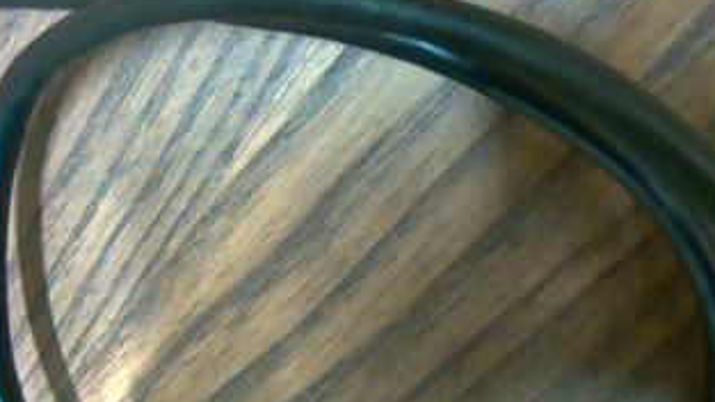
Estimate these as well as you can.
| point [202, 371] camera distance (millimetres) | 113 |
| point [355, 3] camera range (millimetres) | 84 |
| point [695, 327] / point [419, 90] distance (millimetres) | 45 |
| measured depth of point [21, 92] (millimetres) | 106 |
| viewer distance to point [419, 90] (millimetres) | 92 |
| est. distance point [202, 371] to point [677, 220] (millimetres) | 71 |
